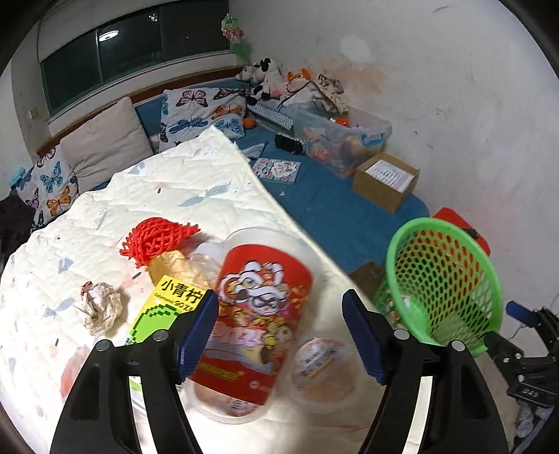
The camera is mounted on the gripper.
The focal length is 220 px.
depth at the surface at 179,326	76 millimeters.
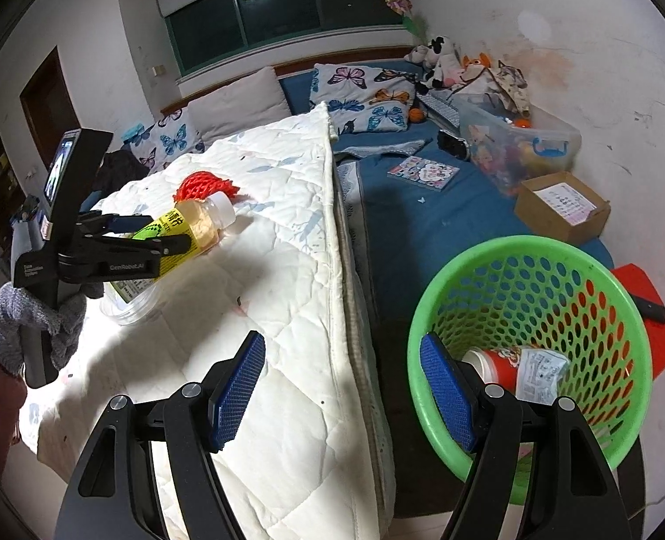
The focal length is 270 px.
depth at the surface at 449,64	1013 millimeters.
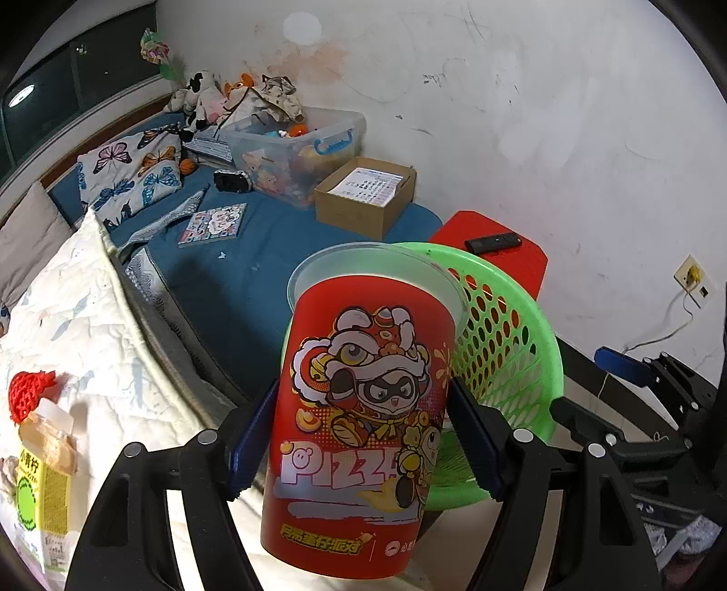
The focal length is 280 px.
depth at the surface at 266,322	571 millimeters.
